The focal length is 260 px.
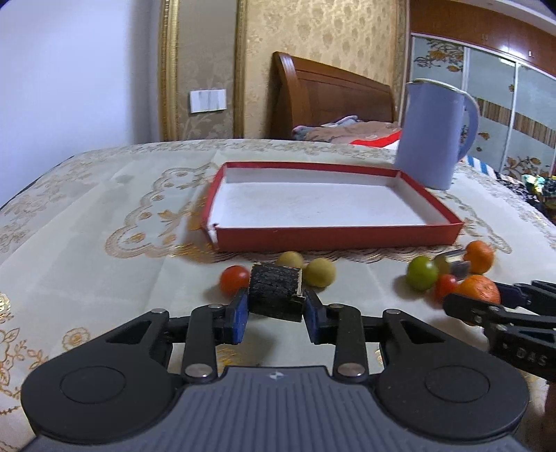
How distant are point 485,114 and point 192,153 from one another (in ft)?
12.02

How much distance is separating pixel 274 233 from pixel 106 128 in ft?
2.86

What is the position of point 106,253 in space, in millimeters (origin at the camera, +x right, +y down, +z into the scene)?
(-186, 24, 244)

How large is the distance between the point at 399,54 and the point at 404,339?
3246 millimetres

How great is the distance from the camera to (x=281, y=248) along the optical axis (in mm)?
259

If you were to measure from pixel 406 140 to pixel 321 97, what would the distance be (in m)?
1.06

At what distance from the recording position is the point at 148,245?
0.863 ft

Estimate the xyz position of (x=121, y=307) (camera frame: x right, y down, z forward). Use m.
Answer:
(-0.130, 0.064, 0.185)

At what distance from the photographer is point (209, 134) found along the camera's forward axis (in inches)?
39.85

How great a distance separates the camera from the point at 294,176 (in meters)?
0.42

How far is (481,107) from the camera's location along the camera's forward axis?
229.5 cm

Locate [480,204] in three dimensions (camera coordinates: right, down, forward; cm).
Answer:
(44.2, -5.9, 43.3)

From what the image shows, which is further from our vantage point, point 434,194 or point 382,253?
point 434,194

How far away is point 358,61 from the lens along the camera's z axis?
67.51 inches

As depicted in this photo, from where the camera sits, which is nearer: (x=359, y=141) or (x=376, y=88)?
(x=359, y=141)

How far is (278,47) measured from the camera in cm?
111.5

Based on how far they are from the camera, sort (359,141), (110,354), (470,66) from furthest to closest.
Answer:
1. (470,66)
2. (359,141)
3. (110,354)

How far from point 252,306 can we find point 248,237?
0.354 feet

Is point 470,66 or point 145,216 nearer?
point 145,216

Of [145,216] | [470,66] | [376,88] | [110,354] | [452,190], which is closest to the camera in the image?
[110,354]

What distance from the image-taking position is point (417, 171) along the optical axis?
19.10 inches

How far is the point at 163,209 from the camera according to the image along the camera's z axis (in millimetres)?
330

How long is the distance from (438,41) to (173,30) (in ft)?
11.73
